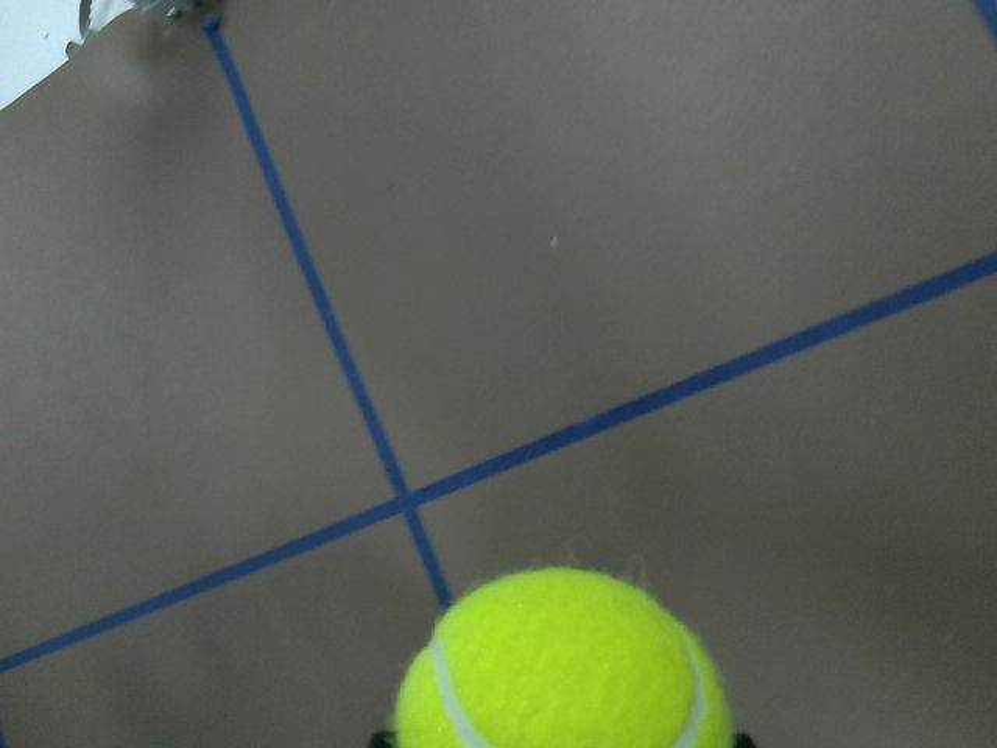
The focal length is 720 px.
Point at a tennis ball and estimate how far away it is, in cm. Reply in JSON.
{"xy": [552, 658], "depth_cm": 12.3}
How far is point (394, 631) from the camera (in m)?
0.44
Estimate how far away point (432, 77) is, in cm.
44.1
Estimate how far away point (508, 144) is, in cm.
42.5
